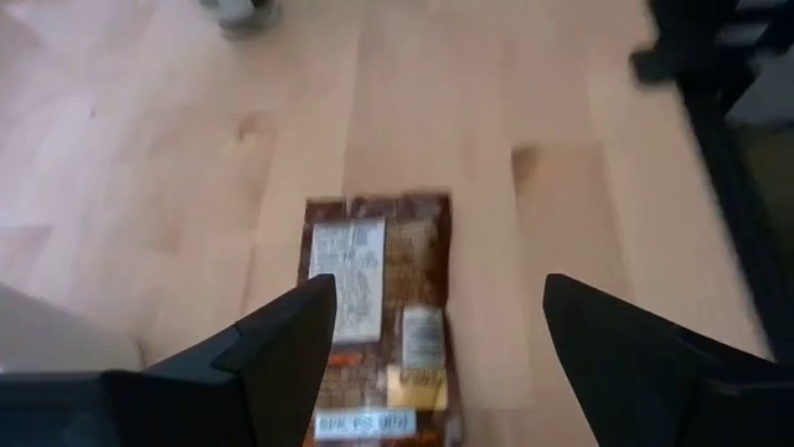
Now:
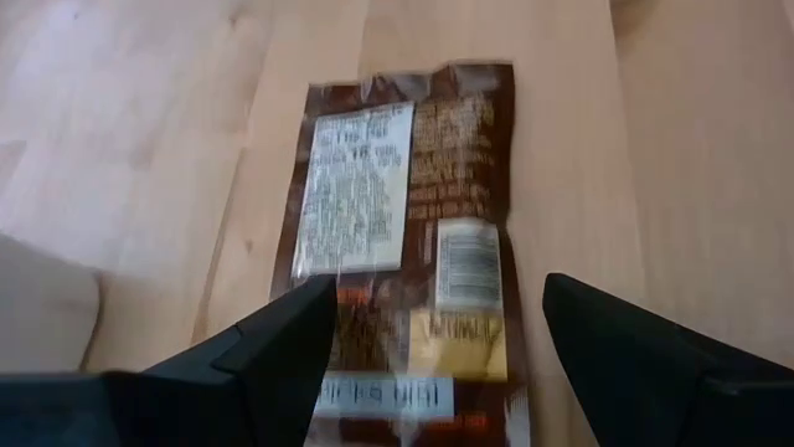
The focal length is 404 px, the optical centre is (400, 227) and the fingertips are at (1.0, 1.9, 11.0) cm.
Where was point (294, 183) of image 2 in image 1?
[300, 277]
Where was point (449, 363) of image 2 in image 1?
[412, 400]
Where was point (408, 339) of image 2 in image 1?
[385, 386]
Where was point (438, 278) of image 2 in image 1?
[404, 346]
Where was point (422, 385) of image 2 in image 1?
[396, 414]
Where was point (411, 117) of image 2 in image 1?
[383, 231]
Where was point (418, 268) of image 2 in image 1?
[391, 340]
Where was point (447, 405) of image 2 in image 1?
[411, 426]
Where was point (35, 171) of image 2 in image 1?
[66, 252]
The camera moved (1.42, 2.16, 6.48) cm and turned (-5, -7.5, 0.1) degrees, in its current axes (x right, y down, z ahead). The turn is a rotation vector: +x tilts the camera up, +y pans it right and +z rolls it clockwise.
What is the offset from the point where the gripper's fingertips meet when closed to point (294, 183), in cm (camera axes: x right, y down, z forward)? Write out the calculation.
Match in image 1: (300, 277)
Lens distortion: small
Without the rotation = (300, 277) rotated by (5, 7.5, -0.1) degrees = (355, 241)
Disparity in x = 355 - 294 = 61 px
Pixels from centre = 355 - 400 = -45 px
Depth = (focal length * move right - pixels from centre * move ahead) / disparity = (404 * 1.42 - (-45) * 6.48) / 61 = (573.68 - (-291.6)) / 61 = 865.28 / 61 = 14.2 cm
Right of the camera = (x - centre x) * depth / focal length = (294 - 400) * 14.2 / 404 = -3.7 cm
Down from the camera = (y - centre y) * depth / focal length = (183 - 227) * 14.2 / 404 = -1.5 cm
From the fingertips = (right, down, depth) - fingertips = (-3.7, -1.5, 14.2) - (1.0, 1.9, 11.0) = (-4.7, -3.4, 3.2) cm
Between the fingers? no
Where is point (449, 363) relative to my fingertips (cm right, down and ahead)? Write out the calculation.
Match in image 1: (412, 400)
Lens distortion: small, but there's too little parallax to triangulate reliably
Depth by eye ~ 9.6 cm
Right of the camera = (x - centre x) * depth / focal length = (449 - 400) * 9.6 / 404 = 1.2 cm
Down from the camera = (y - centre y) * depth / focal length = (363 - 227) * 9.6 / 404 = 3.2 cm
From the fingertips = (right, down, depth) - fingertips = (1.2, 3.2, 9.6) - (1.0, 1.9, 11.0) = (0.2, 1.3, -1.4) cm
Between the fingers? yes
